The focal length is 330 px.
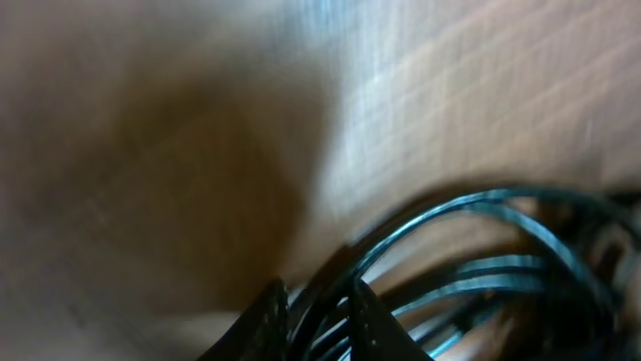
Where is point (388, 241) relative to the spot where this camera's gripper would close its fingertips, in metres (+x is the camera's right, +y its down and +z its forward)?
(0.021, -0.016, 0.001)

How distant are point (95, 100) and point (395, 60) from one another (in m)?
0.071

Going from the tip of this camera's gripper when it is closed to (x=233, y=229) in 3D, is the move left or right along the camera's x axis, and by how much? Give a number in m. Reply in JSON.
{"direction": "left", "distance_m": 0.022}

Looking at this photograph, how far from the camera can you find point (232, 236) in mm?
87

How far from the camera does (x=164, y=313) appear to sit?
3.57 inches

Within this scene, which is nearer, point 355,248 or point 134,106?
point 134,106

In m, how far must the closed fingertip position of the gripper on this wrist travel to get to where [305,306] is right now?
0.006

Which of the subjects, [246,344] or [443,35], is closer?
[246,344]

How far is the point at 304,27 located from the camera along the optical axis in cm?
7.5

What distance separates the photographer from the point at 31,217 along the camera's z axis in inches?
3.02

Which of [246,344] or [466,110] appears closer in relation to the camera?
[246,344]

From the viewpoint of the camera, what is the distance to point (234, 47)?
0.242ft

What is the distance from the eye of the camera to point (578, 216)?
0.350ft

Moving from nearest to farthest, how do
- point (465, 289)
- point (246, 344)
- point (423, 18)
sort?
1. point (246, 344)
2. point (423, 18)
3. point (465, 289)

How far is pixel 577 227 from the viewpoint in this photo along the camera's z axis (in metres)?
0.108

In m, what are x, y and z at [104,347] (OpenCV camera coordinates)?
(-0.061, 0.047, 0.090)

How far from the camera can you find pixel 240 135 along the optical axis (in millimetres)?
80

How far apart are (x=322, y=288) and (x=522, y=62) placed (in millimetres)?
85

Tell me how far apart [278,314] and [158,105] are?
0.060 meters

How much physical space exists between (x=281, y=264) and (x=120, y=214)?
4.3 cm

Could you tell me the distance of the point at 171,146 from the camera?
0.078 metres

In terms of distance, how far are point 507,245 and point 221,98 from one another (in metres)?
0.098

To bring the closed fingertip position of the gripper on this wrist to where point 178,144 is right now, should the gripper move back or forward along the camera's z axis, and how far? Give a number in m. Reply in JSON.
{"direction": "back", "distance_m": 0.017}

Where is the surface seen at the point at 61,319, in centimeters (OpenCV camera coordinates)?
(-6.9, 3.7, 8.6)

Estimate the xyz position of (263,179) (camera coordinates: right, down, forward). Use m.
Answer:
(-0.015, 0.000, 0.084)

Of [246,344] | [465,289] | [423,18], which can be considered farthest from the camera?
[465,289]

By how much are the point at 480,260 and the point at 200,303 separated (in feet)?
0.287
